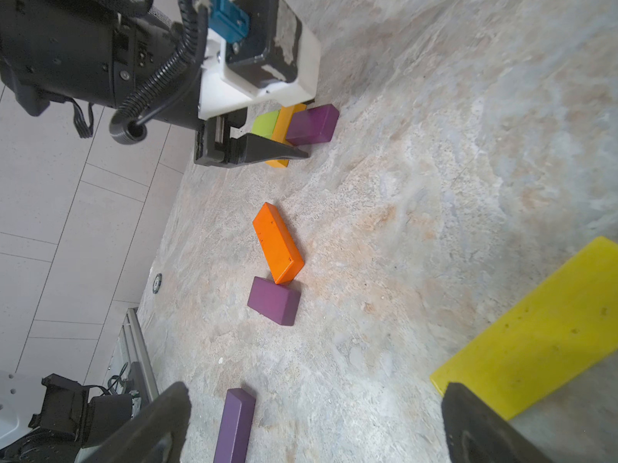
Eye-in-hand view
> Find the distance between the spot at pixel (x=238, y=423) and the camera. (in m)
0.225 m
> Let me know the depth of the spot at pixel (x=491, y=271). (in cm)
13.3 cm
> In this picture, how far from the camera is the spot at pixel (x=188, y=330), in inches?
15.3 in
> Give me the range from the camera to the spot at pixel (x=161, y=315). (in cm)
49.0 cm
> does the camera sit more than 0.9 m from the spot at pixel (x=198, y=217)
No
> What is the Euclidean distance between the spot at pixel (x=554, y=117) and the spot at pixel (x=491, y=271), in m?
0.080 m
